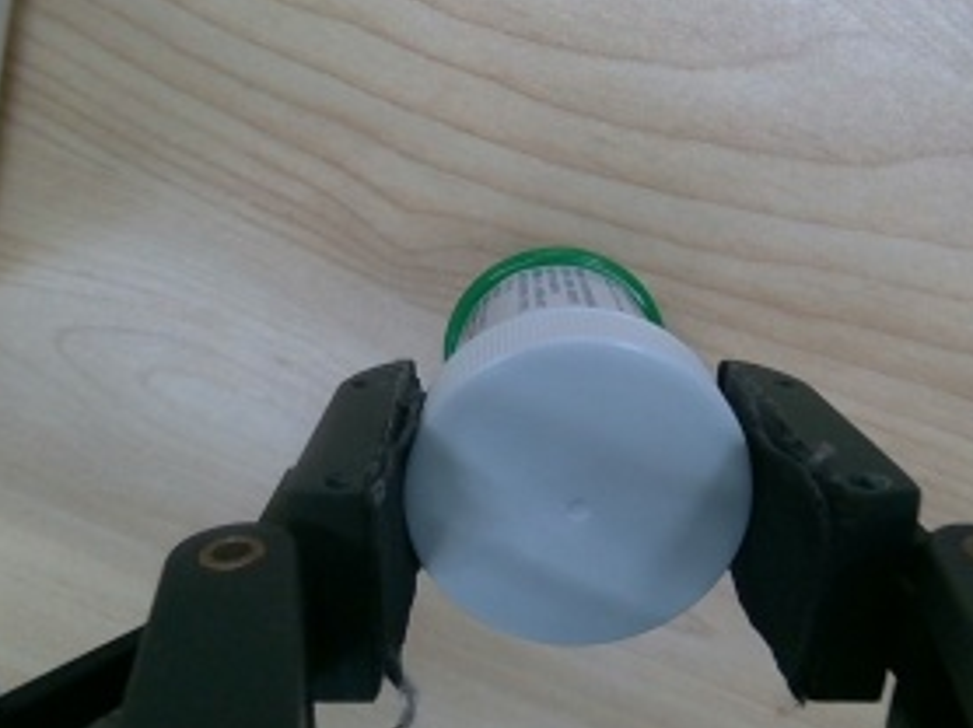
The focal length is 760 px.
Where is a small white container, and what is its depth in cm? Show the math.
Pixel: (575, 477)
Opposite edges: (429, 406), (750, 504)
Size in the image = sqrt((750 - 429)^2 + (504 - 406)^2) = 336 px
Real size ≈ 3.8 cm
Distance from the camera = focal length * real size / size in the image = 760 * 3.8 / 336 = 8.6 cm
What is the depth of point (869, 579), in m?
0.073
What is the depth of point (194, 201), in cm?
16.3
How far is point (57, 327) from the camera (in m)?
0.176
